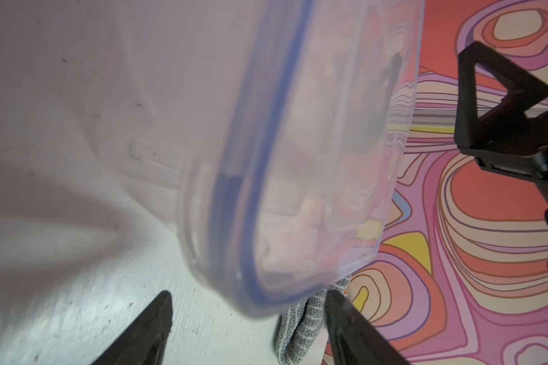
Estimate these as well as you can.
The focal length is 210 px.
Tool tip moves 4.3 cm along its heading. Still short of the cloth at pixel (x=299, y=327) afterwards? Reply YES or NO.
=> YES
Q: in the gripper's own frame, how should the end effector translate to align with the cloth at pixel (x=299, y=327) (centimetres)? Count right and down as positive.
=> 6.7, 19.3
